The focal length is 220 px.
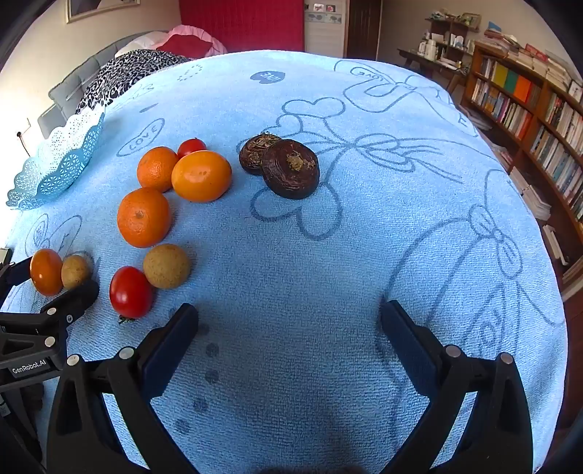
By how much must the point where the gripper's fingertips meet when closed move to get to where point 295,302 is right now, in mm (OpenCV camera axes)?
(2, -5, -18)

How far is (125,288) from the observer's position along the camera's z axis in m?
0.091

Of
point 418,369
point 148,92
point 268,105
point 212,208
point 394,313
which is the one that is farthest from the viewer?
point 148,92

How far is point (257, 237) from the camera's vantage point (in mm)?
134

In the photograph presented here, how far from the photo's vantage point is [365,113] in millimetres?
227

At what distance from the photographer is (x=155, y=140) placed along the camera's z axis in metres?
0.213

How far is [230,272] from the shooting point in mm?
121

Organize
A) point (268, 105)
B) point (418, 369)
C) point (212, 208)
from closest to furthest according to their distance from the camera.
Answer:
point (418, 369) < point (212, 208) < point (268, 105)

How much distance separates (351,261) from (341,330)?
40 millimetres

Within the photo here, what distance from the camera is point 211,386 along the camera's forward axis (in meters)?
0.084

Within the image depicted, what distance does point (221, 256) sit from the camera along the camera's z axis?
12.7 cm

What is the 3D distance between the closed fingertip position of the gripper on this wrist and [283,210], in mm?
58

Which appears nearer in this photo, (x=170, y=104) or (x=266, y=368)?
(x=266, y=368)

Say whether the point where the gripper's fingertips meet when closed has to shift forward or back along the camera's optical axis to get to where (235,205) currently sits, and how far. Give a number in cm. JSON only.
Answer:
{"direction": "forward", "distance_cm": 2.0}

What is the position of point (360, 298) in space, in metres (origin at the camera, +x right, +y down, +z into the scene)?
(0.037, 0.030, 0.110)

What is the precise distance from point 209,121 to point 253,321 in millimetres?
228

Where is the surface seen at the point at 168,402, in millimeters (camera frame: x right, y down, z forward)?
(-59, 79, 76)

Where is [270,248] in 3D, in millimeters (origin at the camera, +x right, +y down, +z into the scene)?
(-11, 4, 129)

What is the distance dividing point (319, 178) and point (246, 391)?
133 millimetres

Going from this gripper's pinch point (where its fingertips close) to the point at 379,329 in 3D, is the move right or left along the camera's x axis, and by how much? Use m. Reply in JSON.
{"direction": "right", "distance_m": 0.044}

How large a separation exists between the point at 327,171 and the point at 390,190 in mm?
51

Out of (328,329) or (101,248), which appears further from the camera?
(101,248)

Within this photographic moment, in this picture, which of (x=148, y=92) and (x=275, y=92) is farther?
(x=148, y=92)

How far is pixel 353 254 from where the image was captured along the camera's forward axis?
0.411 ft

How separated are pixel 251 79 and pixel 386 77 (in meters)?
0.260

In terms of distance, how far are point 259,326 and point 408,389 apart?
0.082 meters

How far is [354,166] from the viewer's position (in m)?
0.169
